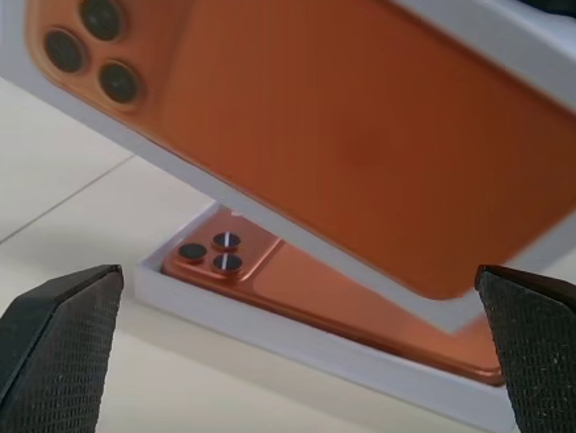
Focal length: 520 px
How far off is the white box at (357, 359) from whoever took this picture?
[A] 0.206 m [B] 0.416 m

[A]

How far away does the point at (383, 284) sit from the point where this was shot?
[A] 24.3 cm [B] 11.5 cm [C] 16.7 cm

[C]

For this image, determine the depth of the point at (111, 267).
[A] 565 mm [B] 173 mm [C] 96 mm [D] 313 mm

[C]

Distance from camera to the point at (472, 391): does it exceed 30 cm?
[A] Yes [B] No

[B]

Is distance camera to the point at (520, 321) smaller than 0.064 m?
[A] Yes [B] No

[B]

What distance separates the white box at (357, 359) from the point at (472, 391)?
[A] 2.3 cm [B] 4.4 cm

[B]

